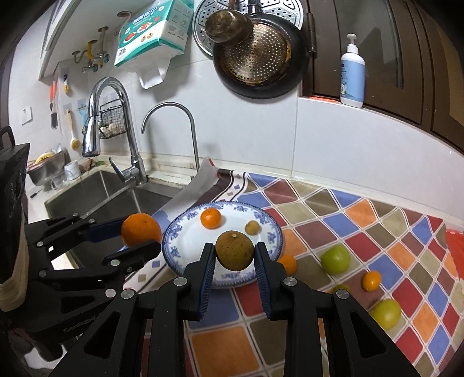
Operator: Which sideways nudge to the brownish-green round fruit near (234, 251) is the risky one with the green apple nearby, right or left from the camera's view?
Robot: right
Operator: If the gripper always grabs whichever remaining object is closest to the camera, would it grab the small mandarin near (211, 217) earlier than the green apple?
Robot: no
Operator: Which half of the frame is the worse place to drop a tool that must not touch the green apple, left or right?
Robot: right
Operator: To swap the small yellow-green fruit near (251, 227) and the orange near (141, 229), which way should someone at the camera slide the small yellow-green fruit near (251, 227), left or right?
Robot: left
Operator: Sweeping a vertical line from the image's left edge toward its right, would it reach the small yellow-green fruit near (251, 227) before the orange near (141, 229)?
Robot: no
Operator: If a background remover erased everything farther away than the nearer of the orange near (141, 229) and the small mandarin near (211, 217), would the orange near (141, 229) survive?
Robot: yes
